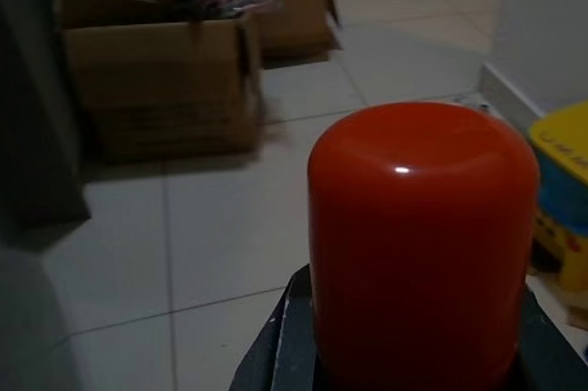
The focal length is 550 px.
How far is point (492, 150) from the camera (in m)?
0.06
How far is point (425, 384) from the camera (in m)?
0.06
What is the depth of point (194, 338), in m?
0.93
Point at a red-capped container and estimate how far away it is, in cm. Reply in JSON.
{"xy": [422, 189], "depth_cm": 5.9}
